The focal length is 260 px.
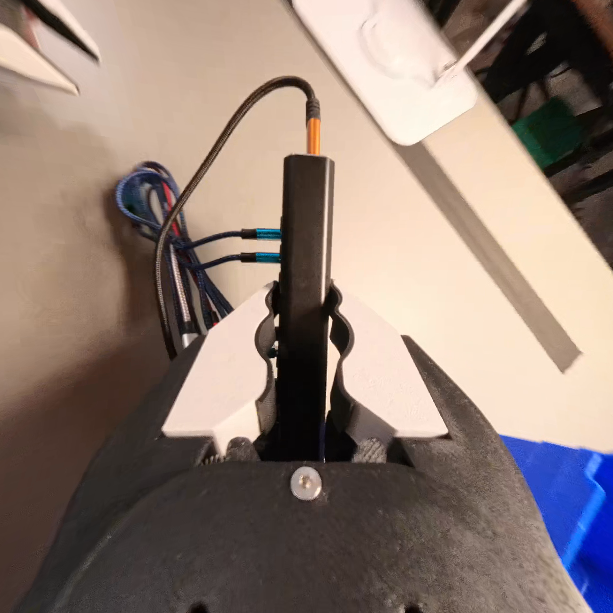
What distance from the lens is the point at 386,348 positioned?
0.090 m

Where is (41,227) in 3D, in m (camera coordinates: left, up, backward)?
(0.207, 0.062, -0.200)

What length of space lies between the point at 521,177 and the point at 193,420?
0.479m

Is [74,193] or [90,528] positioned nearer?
[90,528]

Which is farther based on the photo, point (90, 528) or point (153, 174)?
point (153, 174)

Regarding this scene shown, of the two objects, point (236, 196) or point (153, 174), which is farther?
point (236, 196)

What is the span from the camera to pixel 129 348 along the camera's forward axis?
0.203 metres

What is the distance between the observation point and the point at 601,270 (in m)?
0.366

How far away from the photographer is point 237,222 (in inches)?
9.52

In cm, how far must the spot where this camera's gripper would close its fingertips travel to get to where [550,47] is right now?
208.0

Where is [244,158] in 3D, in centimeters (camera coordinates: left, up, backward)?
(6.1, 14.6, -25.3)

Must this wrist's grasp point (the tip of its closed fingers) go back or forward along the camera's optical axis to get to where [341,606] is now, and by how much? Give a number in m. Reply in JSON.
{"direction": "back", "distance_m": 0.116}

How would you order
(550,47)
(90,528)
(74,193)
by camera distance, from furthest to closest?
(550,47)
(74,193)
(90,528)

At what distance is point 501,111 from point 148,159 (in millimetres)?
2234

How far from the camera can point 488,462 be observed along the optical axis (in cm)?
5.9

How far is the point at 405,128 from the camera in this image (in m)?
0.308

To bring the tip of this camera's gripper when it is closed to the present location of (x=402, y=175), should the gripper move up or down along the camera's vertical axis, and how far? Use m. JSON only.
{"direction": "up", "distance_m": 0.140}

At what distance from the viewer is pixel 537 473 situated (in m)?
0.203

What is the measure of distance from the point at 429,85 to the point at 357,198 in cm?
19.7

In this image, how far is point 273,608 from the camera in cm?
3.7

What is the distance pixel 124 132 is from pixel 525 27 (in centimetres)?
208.6

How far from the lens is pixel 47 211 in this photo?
20.3 centimetres

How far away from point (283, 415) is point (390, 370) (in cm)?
6.1

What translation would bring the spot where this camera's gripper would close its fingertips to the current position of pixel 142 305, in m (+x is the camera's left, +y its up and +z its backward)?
(0.133, -0.013, -0.057)

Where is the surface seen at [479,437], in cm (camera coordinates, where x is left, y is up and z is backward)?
(-4.3, -3.2, -6.4)

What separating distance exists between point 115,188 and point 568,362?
529 millimetres

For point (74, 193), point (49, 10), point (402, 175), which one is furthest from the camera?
point (402, 175)
